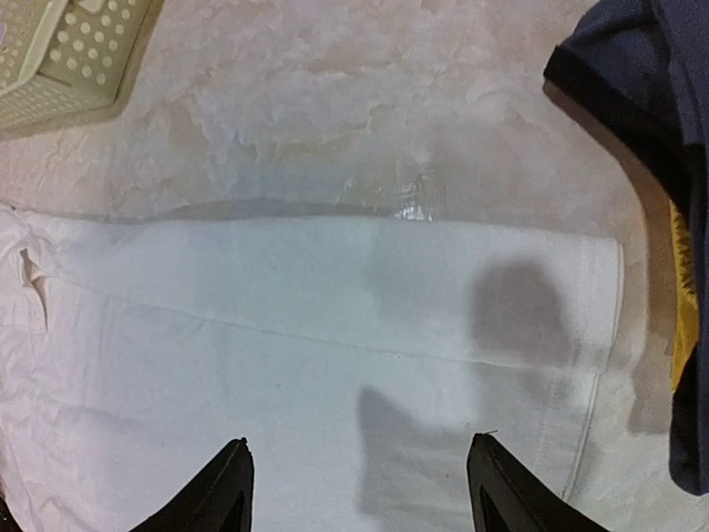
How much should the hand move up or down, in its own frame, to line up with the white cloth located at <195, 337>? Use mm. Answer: Down by 39 mm.
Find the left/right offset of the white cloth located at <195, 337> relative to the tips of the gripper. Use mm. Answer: Left by 96 mm.
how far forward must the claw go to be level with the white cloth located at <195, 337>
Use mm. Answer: ~109 mm.
